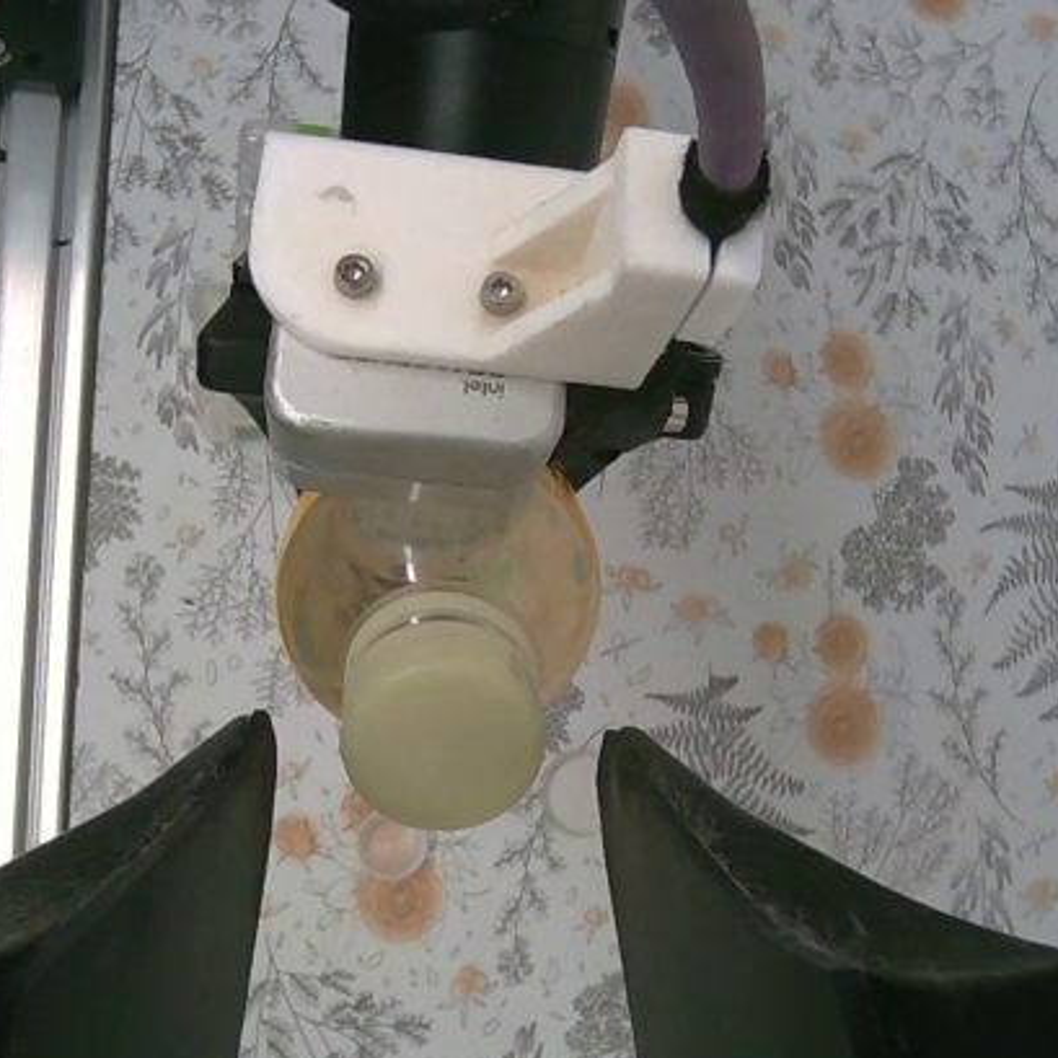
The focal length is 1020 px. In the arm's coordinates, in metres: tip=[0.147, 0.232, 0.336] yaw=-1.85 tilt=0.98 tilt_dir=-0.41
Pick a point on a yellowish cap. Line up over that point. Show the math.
Yellowish cap: at (438, 725)
Where the gripper would land: (435, 747)
Offset right in the picture: about -0.001 m
Offset up in the picture: about 0.003 m
Picture right, in the arm's axes = (cos(yaw), sin(yaw)) = (cos(-1.85), sin(-1.85)) = (-0.276, -0.961)
Picture up, in the arm's axes = (-sin(yaw), cos(yaw)) = (0.961, -0.276)
Move = offset right * picture right + offset up * picture up = -0.001 * (-0.276, -0.961) + 0.003 * (0.961, -0.276) = (0.003, 0.000) m
Target = tip + move = (0.147, 0.232) + (0.003, 0.000) = (0.150, 0.232) m
Distance to move = sqrt(0.003^2 + 0.000^2) = 0.003 m
Lined up to begin with (within 0.02 m)? 0.003 < 0.02, so yes
